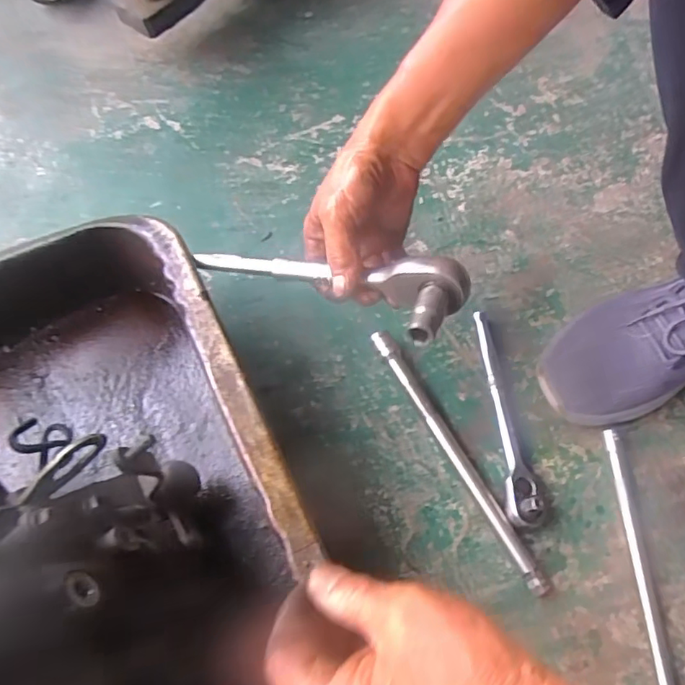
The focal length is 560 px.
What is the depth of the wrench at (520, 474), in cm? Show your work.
Opposite edges: (486, 315), (523, 529)
True size across the view ≈ 18.9 cm
Apparent size = sqrt((523 - 486)^2 + (529 - 315)^2) = 217 px
Distance from the camera = focal length * true size / apparent size = 560 * 18.9 / 217 = 48.8 cm
